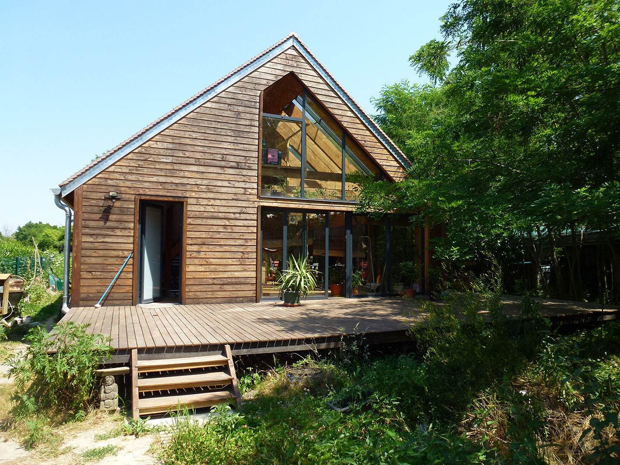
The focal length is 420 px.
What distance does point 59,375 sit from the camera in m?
3.79

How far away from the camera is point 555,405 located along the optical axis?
366cm

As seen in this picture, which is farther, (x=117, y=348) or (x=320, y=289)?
(x=320, y=289)

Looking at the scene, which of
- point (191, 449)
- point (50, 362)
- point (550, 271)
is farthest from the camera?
point (550, 271)

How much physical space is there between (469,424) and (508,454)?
1.87 ft

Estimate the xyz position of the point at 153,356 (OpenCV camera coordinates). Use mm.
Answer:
(-1725, 1367, 4598)

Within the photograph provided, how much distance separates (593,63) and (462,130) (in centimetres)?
274

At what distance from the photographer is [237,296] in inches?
346

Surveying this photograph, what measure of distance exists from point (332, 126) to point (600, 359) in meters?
7.10

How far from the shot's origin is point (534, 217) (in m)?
5.63

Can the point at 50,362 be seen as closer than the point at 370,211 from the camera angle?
Yes

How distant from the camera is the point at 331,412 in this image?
3400 mm

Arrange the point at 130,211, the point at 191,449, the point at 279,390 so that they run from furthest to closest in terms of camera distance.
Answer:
1. the point at 130,211
2. the point at 279,390
3. the point at 191,449

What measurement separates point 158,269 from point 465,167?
6.62 meters

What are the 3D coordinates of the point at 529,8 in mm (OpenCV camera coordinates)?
(3854, -3946, 7320)

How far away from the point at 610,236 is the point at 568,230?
5933 millimetres

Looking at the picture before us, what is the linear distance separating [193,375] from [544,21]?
22.4 ft

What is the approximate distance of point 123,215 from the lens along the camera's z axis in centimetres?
800

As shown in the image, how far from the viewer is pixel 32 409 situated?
3662 mm

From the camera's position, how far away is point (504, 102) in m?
6.64

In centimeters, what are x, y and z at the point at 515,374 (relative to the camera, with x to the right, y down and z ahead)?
(203, 140, 411)

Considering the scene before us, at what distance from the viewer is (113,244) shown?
7.92 meters

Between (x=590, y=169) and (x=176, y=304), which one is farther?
(x=176, y=304)
